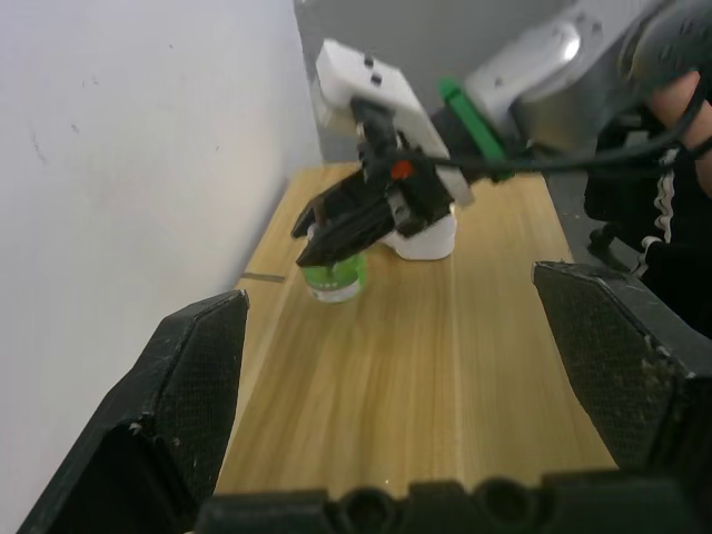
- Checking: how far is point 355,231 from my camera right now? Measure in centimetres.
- 29.7 centimetres.
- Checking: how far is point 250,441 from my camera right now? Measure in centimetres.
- 28.0 centimetres.
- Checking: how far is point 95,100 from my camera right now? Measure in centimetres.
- 28.5 centimetres.
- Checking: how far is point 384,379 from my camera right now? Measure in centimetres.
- 30.6 centimetres.
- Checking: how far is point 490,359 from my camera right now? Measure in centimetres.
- 31.1 centimetres.
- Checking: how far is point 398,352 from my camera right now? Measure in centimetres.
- 32.3 centimetres.
